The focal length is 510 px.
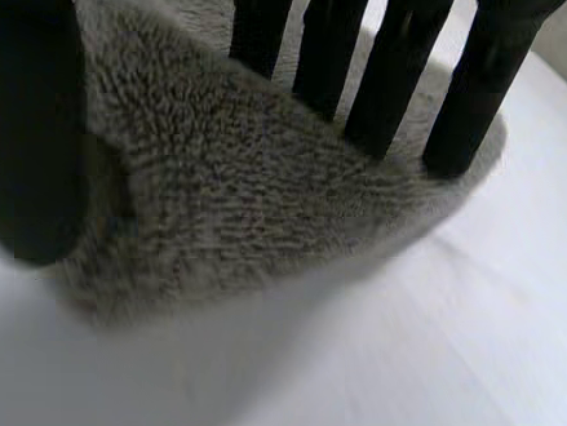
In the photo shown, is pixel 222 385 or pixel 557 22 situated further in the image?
pixel 557 22

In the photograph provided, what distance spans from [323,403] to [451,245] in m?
0.116

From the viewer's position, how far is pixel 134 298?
128mm

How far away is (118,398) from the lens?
0.365 ft

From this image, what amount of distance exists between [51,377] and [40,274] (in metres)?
0.026

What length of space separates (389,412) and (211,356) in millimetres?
57

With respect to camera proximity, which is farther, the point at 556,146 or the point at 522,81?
the point at 522,81

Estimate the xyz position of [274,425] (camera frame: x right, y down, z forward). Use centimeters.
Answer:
(-0.2, 5.4, 12.7)

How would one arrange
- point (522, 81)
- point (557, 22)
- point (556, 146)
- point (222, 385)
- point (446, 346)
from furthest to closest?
1. point (557, 22)
2. point (522, 81)
3. point (556, 146)
4. point (446, 346)
5. point (222, 385)

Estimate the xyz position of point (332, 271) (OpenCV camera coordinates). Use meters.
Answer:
(0.017, 0.020, 0.175)

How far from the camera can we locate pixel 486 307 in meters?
0.212

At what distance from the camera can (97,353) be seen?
0.115 m

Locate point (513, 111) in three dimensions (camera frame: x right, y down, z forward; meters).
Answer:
(0.180, -0.079, 0.410)

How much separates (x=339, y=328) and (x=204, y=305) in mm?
46

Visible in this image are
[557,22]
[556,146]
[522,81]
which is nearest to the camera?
[556,146]

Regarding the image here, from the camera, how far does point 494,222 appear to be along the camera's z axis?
266 millimetres

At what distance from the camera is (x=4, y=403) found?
0.099 m

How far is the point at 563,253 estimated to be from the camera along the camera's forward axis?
0.939 feet

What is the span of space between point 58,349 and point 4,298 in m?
0.017

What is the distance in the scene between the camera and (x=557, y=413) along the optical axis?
0.625 ft

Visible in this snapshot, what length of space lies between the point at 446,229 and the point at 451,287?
3.6 cm

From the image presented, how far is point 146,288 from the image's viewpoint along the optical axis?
131mm

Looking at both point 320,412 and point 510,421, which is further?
point 510,421
